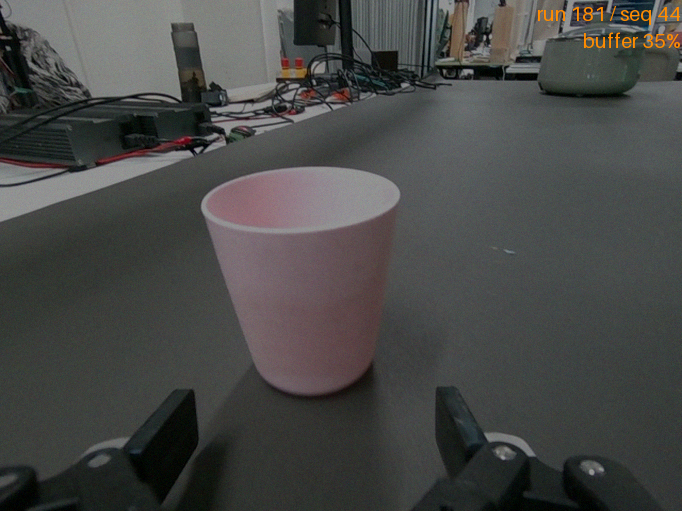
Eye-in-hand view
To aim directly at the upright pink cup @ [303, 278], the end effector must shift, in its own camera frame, up.
